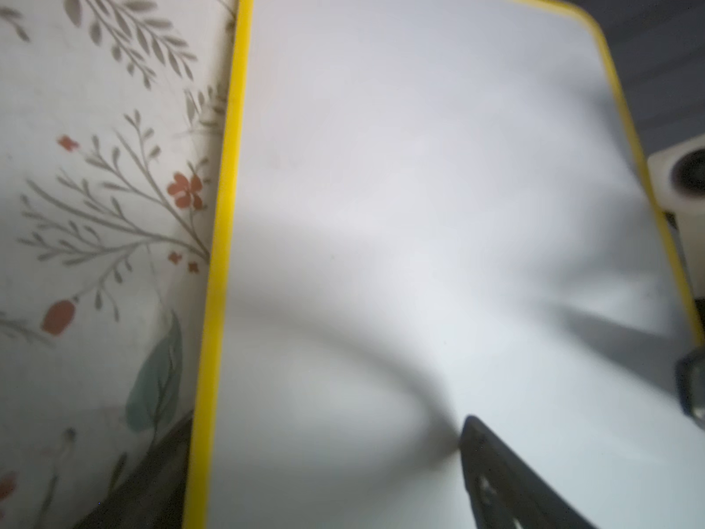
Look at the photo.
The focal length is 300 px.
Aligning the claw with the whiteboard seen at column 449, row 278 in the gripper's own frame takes 41 mm right and 38 mm up.
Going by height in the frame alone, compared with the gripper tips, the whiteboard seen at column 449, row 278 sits higher.
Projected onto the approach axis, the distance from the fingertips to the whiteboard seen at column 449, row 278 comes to 26 mm.
